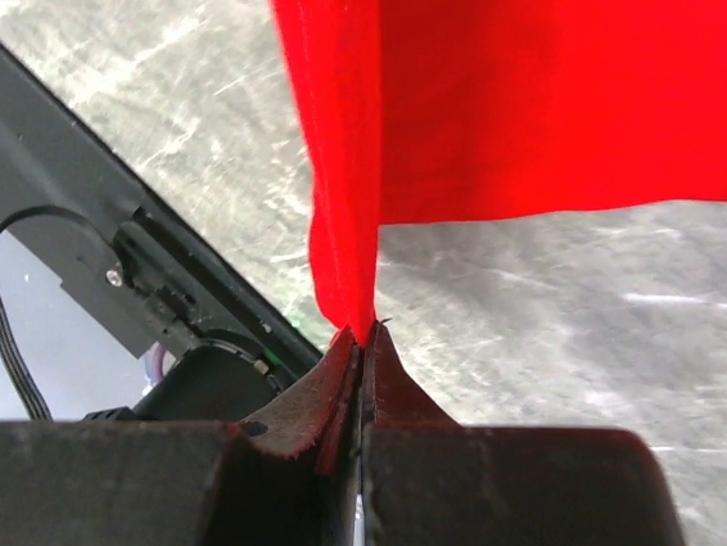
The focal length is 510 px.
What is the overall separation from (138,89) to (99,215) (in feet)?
0.279

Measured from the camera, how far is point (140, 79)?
0.213m

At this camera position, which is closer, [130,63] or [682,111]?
[682,111]

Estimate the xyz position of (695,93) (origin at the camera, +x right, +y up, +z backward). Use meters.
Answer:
(0.092, 0.050, -0.134)

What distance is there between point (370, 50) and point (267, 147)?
0.072 m

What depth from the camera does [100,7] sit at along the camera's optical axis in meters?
0.201

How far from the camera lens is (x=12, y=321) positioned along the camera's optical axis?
0.384 metres

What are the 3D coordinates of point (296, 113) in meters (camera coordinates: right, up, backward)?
(-0.025, 0.060, -0.191)

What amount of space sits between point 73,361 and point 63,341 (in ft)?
0.065

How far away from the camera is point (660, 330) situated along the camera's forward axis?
0.178 metres

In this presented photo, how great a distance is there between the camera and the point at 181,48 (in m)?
0.196

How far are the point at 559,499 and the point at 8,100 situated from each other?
12.04 inches

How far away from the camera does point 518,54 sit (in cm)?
14.7

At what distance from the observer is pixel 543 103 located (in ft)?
0.497

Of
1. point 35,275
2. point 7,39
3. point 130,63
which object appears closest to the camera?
point 130,63

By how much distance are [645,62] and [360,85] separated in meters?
0.080

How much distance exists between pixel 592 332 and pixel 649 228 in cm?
4.8

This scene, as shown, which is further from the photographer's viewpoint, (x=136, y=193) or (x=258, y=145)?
(x=136, y=193)

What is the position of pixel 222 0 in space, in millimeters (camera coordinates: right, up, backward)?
(-50, 96, -178)

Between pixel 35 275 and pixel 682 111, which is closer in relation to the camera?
pixel 682 111

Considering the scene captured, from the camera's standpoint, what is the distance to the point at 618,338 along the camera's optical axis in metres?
0.187

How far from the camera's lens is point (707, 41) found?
0.127 meters

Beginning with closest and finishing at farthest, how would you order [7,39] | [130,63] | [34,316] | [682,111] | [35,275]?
[682,111] < [130,63] < [7,39] < [35,275] < [34,316]
